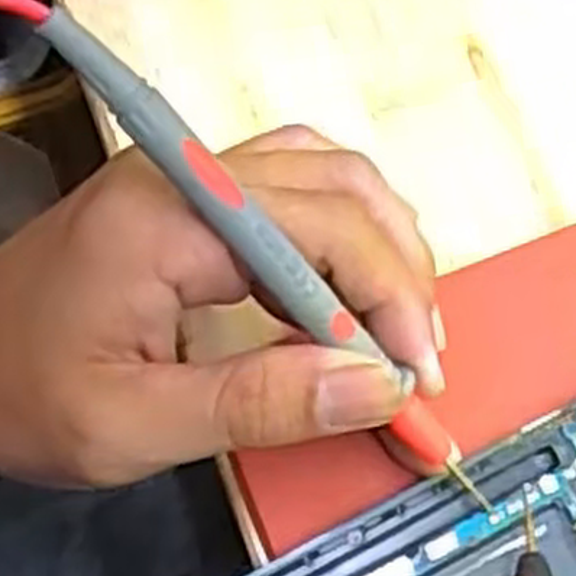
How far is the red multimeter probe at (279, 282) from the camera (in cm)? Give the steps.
Edges: (49, 8), (488, 502)
Actual span ≈ 13.9 cm
Span in pixels = √((488 − 49)² + (502 − 8)²) = 661 px
Focal length ≈ 1150 px
Distance = focal length × actual span / span in pixels = 1150 × 13.9 / 661 = 24.2 cm
